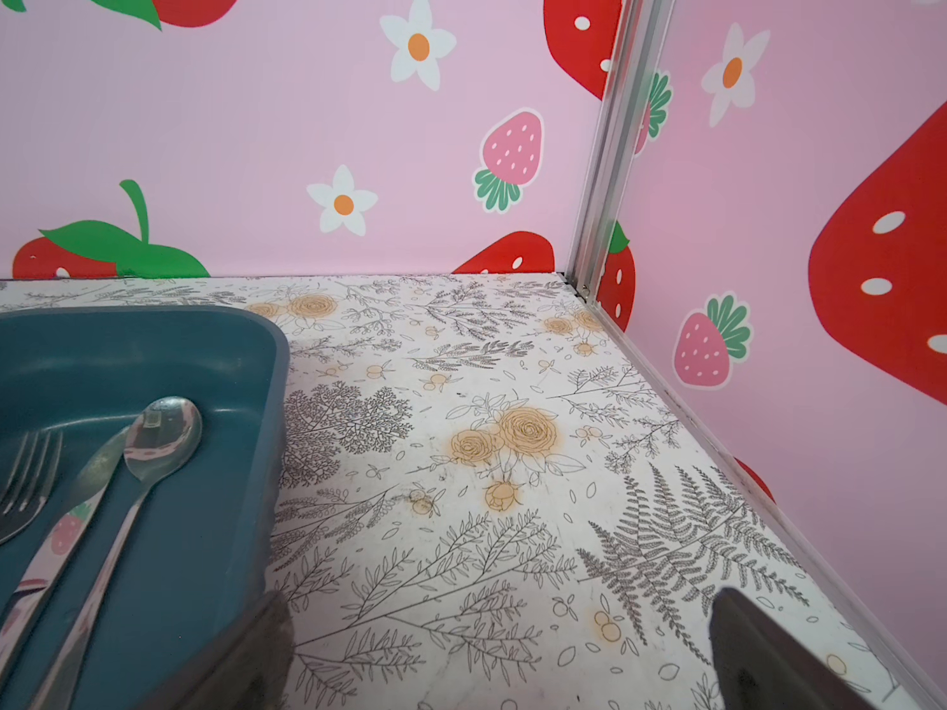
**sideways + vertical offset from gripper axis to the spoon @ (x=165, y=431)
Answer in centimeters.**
The gripper should go 17.8 cm to the left and 4.2 cm down.

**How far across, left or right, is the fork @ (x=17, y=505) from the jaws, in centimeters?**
It's 22.2 cm to the left.

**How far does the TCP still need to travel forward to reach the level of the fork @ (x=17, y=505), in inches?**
It's 3.6 in.

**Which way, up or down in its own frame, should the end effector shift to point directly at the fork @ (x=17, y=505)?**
For pointing at the fork @ (x=17, y=505), the required vertical shift in the gripper frame is down.

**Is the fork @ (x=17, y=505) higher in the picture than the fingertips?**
Yep.

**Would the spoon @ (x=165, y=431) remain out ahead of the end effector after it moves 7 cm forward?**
yep

